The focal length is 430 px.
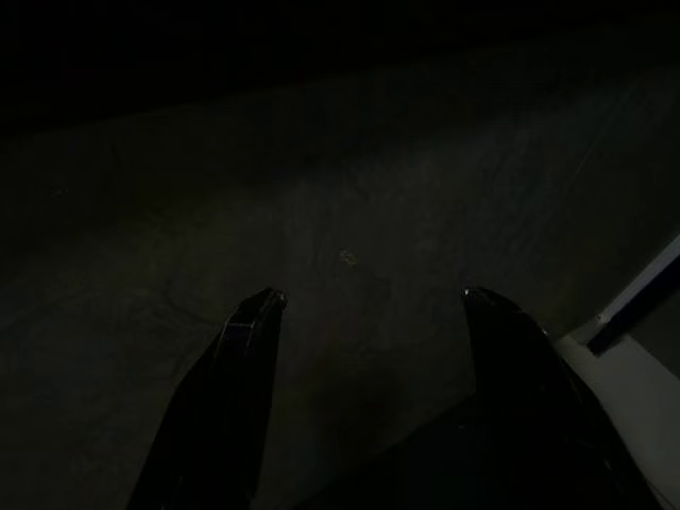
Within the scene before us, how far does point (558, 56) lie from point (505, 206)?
0.393 feet

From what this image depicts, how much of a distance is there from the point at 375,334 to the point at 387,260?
3.73 inches

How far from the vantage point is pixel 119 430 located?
0.26 m

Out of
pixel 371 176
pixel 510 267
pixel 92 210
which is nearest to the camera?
pixel 92 210

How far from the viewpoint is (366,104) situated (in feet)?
0.62

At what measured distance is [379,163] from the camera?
221 mm

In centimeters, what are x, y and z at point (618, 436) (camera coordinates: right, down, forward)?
(4.3, 2.9, 6.6)

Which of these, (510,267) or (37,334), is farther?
(510,267)

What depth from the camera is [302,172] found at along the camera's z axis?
197mm

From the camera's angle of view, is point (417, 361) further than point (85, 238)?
Yes

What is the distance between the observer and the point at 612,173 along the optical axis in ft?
1.36

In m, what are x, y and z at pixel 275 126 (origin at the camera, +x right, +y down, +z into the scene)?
(-0.027, -0.049, 0.172)

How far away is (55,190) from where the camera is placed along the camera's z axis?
14.4 cm

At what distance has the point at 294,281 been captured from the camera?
0.822ft

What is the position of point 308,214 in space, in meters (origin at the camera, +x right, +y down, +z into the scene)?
(-0.017, -0.018, 0.218)

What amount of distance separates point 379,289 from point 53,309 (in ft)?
0.66

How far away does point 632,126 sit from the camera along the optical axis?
36.9 centimetres

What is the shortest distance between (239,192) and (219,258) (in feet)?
0.12

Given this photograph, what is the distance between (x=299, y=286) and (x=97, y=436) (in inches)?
5.75

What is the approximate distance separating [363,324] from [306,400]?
101 millimetres

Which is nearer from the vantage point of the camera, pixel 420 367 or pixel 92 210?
pixel 92 210

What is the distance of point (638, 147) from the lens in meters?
0.40

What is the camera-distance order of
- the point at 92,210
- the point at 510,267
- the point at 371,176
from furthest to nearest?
1. the point at 510,267
2. the point at 371,176
3. the point at 92,210
